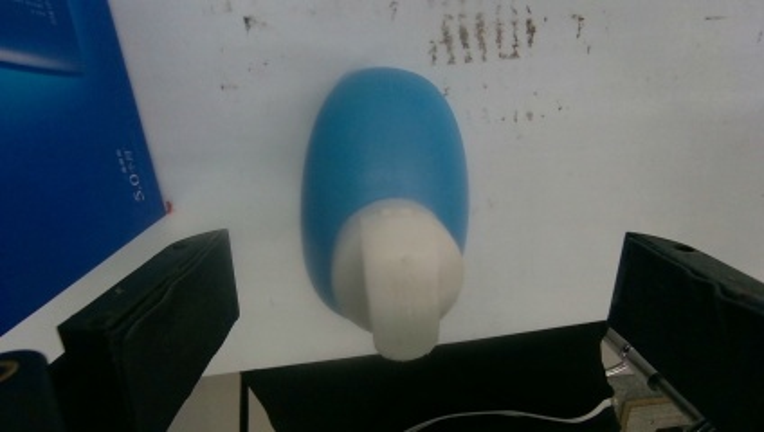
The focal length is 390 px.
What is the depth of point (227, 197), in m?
0.273
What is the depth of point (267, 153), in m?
0.266
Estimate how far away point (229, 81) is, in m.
0.249
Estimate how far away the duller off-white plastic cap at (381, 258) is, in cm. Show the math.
True size ≈ 3.3 cm
Edge pixels: (346, 223), (440, 317)
Apparent size = sqrt((440 - 346)^2 + (317 - 223)^2) = 133 px
Distance from the camera = focal length * true size / apparent size = 390 * 3.3 / 133 = 9.7 cm
